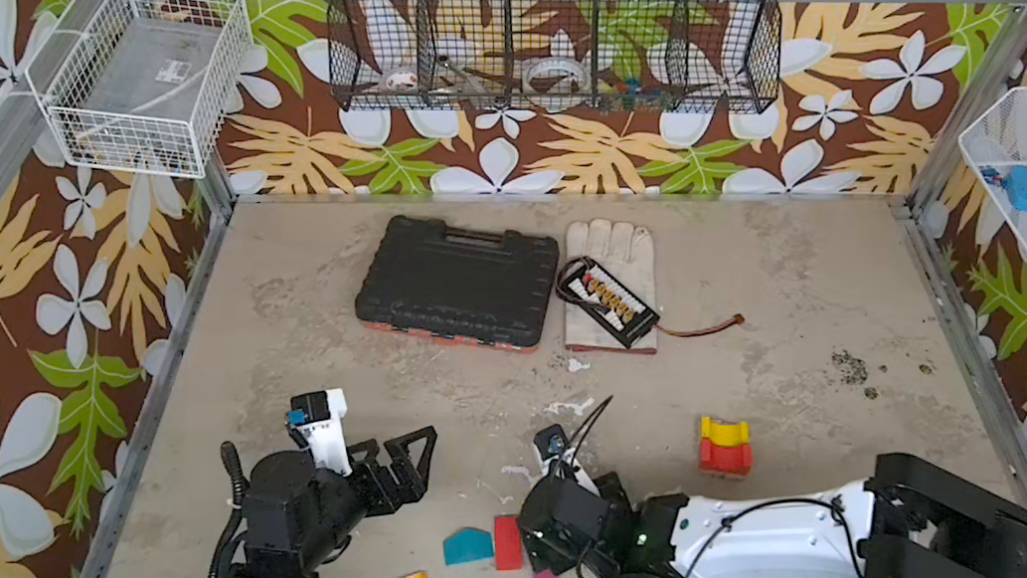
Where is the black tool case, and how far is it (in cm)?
(485, 291), 105.9 cm
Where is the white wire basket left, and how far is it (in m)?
(145, 78), 0.873 m
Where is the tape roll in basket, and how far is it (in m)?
(555, 75), 1.000 m
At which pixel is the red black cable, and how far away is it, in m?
(741, 317), 1.074 m
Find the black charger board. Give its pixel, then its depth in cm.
(610, 303), 105.6 cm
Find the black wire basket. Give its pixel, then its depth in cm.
(426, 28), 97.8 cm
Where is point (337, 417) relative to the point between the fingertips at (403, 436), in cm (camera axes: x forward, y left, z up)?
-8.3, 5.3, 3.8
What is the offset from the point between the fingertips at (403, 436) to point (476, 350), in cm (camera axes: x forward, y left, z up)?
18.8, -6.9, 7.8
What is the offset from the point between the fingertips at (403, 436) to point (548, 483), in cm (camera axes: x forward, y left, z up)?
-14.8, -16.4, -1.2
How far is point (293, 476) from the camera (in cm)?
65.1
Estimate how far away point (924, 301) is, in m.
1.110
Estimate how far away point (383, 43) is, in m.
1.001
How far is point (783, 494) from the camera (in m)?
0.914
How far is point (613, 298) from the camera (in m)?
1.057
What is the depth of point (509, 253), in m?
1.090
